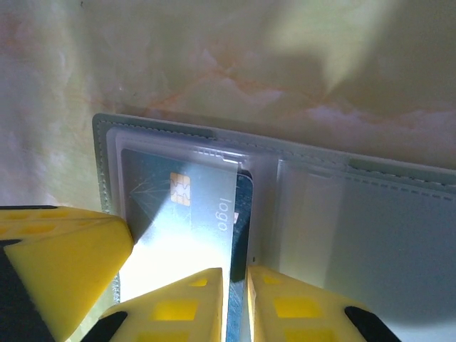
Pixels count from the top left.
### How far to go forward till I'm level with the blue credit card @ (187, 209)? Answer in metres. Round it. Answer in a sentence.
The approach-axis offset between the TCP and the blue credit card @ (187, 209) is 0.01 m.

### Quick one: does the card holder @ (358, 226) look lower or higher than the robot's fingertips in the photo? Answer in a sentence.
The card holder @ (358, 226) is higher in the photo.

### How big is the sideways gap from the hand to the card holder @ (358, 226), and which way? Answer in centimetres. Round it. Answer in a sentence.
The off-center distance of the card holder @ (358, 226) from the gripper centerline is 3 cm to the right.

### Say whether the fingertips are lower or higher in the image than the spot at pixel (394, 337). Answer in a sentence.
The fingertips are higher in the image.

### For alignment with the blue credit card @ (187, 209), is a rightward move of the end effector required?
no

